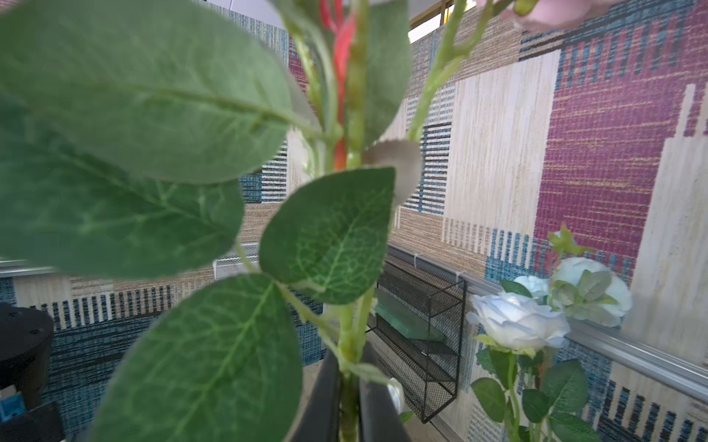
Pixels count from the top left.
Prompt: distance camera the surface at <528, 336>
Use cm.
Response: 23.4

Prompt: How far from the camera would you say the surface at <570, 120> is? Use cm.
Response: 41.1

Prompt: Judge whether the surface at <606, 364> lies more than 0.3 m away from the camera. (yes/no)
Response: yes

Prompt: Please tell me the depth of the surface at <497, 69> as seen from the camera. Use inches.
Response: 19.7

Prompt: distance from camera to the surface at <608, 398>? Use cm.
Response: 40.6

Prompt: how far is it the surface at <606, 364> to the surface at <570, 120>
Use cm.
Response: 37.7

